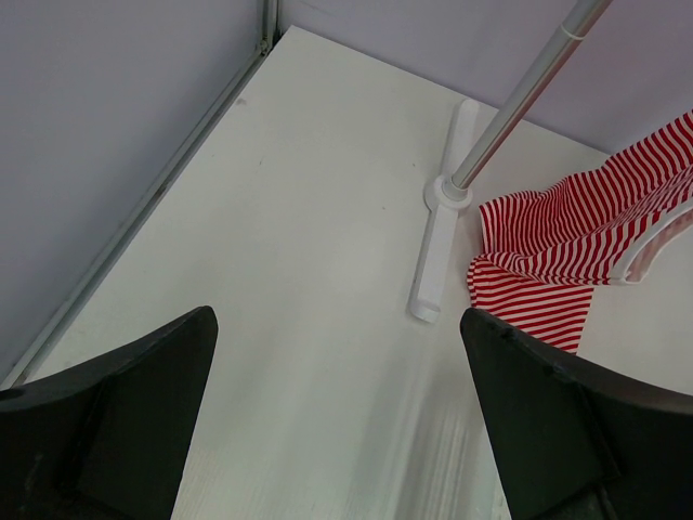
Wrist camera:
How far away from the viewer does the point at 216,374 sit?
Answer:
41.3 centimetres.
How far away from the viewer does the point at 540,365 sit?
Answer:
9.2 centimetres.
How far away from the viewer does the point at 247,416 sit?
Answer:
40.1 centimetres.
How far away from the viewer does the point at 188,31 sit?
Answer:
48.1 centimetres.
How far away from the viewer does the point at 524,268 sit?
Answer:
41.5 centimetres.
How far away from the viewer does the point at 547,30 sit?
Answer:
56.4 centimetres.
